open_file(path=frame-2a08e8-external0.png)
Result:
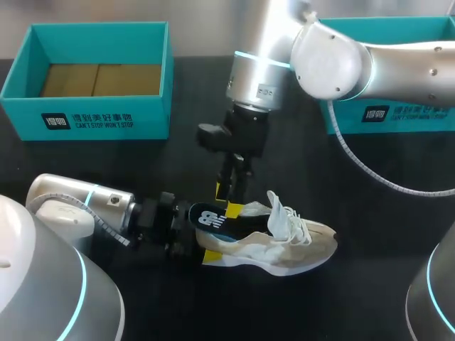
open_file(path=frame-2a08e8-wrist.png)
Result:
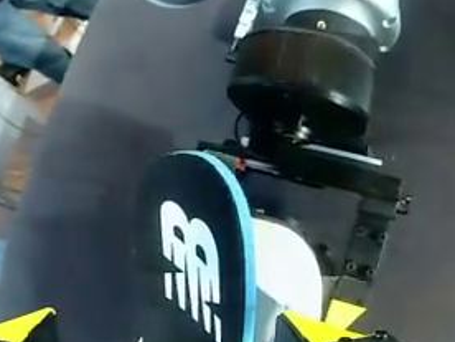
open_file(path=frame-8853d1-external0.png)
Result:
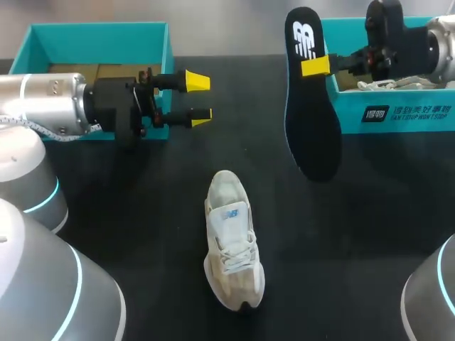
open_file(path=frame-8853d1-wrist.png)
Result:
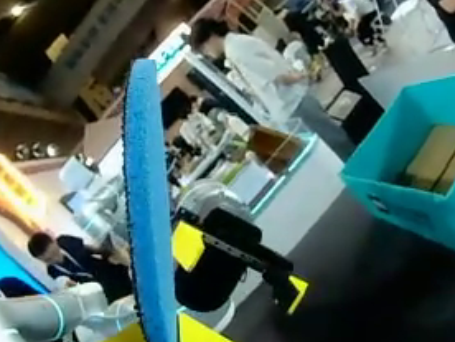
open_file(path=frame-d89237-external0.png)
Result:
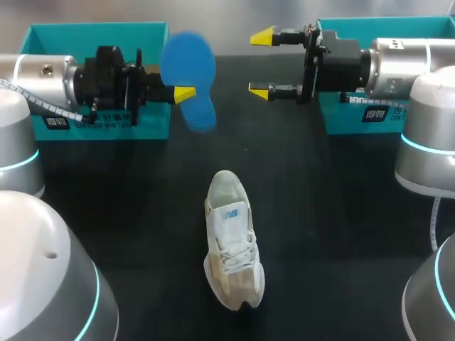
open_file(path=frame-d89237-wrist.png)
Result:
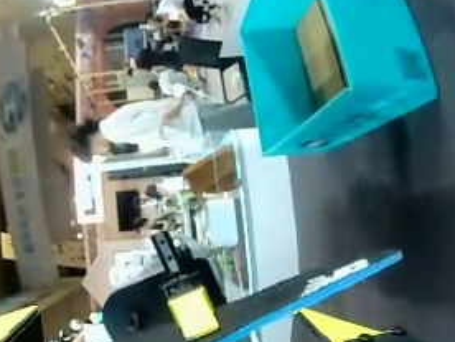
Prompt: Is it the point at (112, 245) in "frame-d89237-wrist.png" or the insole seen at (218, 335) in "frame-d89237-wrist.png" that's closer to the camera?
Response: the insole seen at (218, 335) in "frame-d89237-wrist.png"

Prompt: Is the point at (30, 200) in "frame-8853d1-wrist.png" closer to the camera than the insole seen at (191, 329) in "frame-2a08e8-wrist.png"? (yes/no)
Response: no

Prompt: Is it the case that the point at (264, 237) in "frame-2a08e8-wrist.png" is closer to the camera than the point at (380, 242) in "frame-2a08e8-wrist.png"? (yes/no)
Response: yes

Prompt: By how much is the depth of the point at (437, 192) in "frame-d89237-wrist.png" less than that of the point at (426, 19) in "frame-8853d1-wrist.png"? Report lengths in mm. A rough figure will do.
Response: 2800 mm

